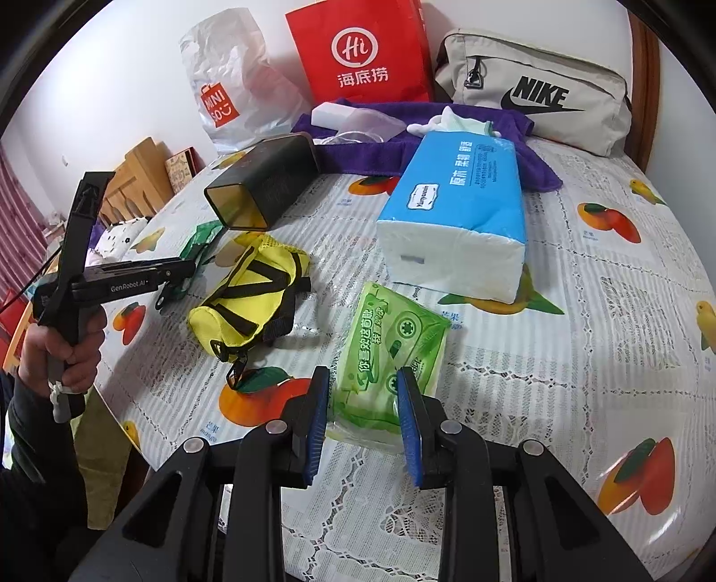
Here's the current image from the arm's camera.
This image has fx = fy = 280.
> Check whether the camera can see a yellow pouch.
Yes.
> Is a blue tissue brick in the frame?
Yes.
> Find a green tissue pack. Give the pixel, then the depth in cm. Not visible? Then just say 'missing'.
column 389, row 354, 12.5 centimeters
> Work out which of the fruit-print tablecloth at column 582, row 336 and the spot at column 537, row 115 is closer to the camera. Not visible? Then just say 'missing'.
fruit-print tablecloth at column 582, row 336
